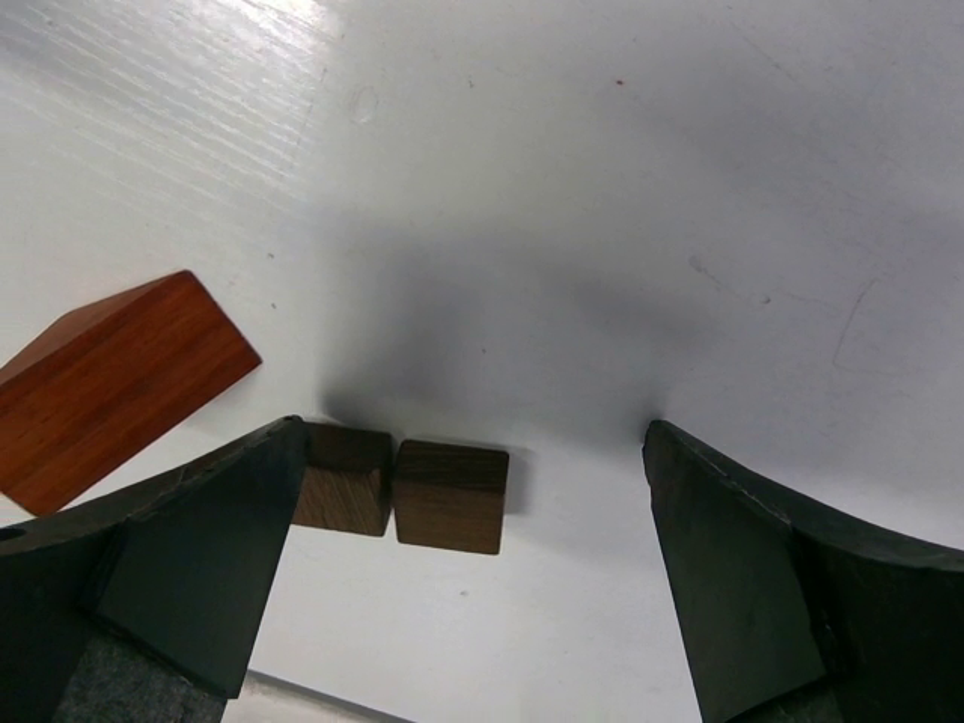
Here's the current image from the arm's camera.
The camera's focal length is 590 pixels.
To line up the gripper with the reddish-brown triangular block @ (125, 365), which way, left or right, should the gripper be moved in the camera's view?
Left.

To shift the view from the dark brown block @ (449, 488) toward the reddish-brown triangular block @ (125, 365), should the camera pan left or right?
Left.

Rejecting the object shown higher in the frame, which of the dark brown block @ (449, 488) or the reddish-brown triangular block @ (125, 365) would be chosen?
The dark brown block.

